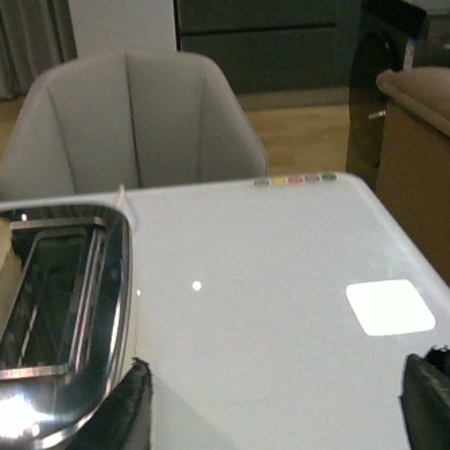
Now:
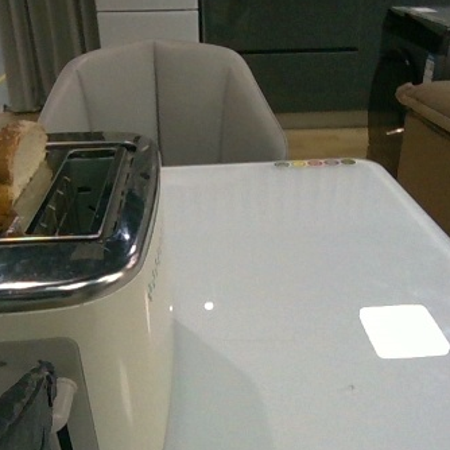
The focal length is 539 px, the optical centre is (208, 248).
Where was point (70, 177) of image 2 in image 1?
[40, 263]
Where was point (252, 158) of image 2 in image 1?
[232, 171]
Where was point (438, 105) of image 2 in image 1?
[419, 95]
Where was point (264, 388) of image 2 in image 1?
out of view
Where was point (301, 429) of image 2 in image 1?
out of view
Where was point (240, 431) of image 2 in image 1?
out of view
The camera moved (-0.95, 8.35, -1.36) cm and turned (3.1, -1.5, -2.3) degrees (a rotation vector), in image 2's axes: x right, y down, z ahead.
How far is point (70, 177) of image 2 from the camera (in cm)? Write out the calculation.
Match in image 1: (40, 263)
Lens distortion: small
Without the rotation = (40, 263) rotated by (-3.1, 1.5, 2.3) degrees = (54, 286)
Parallax in y = 286 − 177 = 109 px
Pixels from centre = 286 − 248 = 38 px
Depth = (focal length × move down − pixels from centre × move ahead) ÷ parallax = (539 × 8.35 − 38 × (-1.36)) ÷ 109 = (4500.65 − (-51.68)) ÷ 109 = 4552.33 ÷ 109 = 41.8 cm
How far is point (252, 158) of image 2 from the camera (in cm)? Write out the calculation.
Match in image 1: (232, 171)
Lens distortion: small
Without the rotation = (232, 171) rotated by (-3.1, 1.5, 2.3) degrees = (248, 202)
Parallax in y = 202 − 158 = 44 px
Pixels from centre = 202 − 248 = -46 px
Depth = (focal length × move down − pixels from centre × move ahead) ÷ parallax = (539 × 8.35 − (-46) × (-1.36)) ÷ 44 = (4500.65 − 62.56) ÷ 44 = 4438.09 ÷ 44 = 100.9 cm
